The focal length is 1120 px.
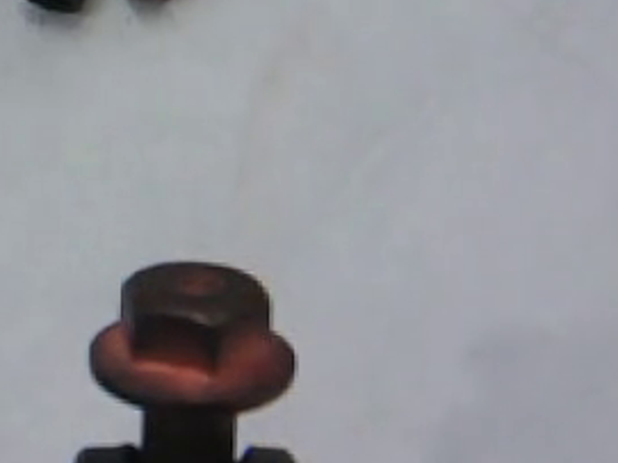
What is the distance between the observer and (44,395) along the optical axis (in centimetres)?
28.2

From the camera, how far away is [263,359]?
0.335 ft

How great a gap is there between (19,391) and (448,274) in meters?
0.116

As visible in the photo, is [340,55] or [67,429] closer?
[67,429]

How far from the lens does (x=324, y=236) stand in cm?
30.1

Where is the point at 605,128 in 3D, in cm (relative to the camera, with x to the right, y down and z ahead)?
(8.0, -2.8, 31.8)

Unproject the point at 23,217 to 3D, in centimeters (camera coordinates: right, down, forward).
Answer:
(-7.5, -0.3, 28.9)

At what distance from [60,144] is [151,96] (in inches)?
1.10

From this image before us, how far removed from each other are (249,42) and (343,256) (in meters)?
0.064

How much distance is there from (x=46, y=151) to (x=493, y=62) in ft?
0.410

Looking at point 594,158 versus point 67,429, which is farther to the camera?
point 594,158

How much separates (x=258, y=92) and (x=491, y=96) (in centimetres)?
6.4

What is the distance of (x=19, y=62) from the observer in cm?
29.5

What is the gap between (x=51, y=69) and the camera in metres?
0.296

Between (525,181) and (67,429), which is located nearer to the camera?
(67,429)

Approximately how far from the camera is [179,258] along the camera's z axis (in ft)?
0.963

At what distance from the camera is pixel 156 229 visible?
0.964 ft

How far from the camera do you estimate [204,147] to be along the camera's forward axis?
30.0 cm

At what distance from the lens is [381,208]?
0.999ft

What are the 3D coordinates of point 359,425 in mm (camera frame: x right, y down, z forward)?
(13, 50, 294)

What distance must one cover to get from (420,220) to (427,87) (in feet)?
0.121
